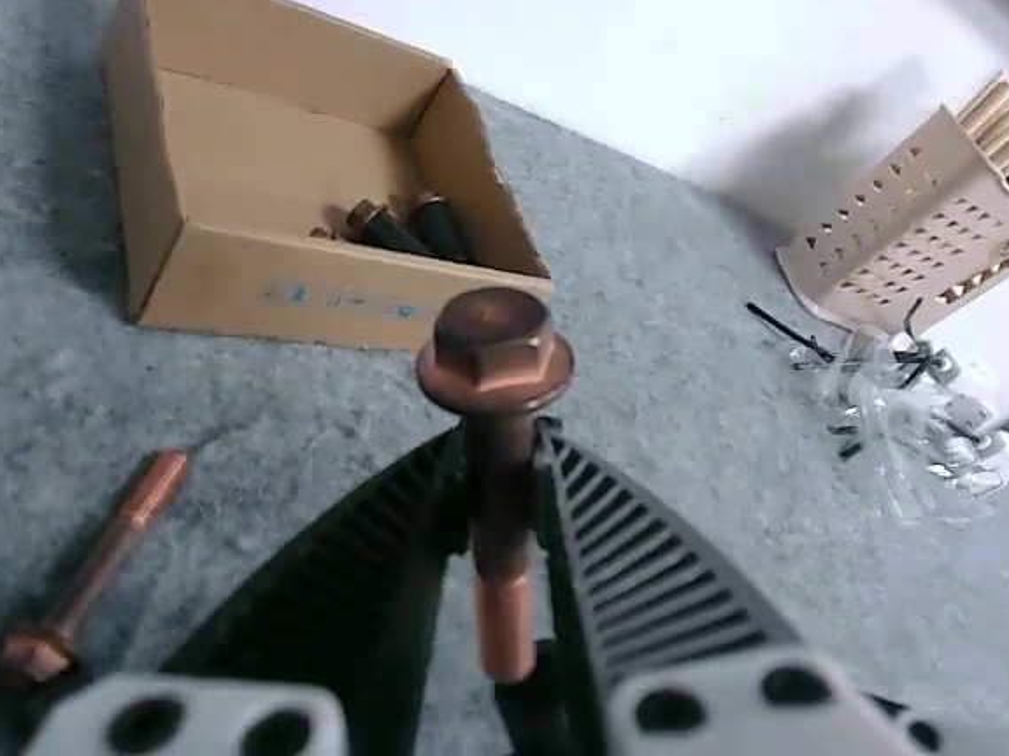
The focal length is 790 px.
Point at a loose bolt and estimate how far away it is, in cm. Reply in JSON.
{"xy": [93, 572], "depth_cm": 19.9}
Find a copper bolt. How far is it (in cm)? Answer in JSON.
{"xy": [492, 355], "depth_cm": 10.9}
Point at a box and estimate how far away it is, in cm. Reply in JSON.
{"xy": [297, 178], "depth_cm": 35.0}
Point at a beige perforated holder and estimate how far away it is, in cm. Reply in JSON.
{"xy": [944, 230], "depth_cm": 56.9}
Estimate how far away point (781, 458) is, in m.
0.45
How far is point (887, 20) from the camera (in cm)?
55.0
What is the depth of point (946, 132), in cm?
55.4
